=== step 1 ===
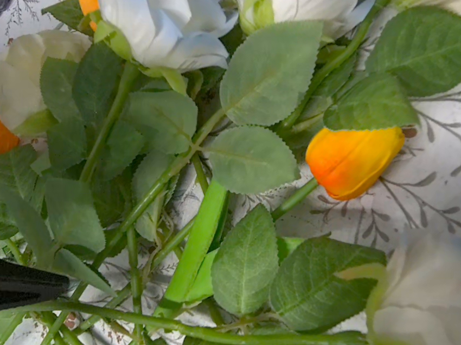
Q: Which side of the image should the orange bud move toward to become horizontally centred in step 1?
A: left
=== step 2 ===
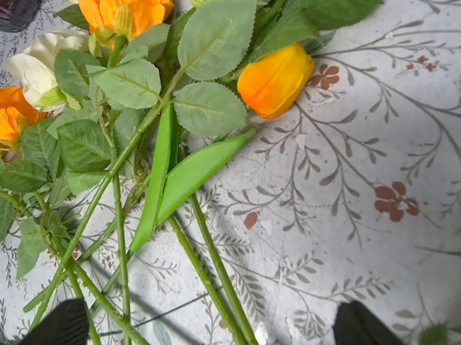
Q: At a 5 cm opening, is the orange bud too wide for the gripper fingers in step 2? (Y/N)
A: N
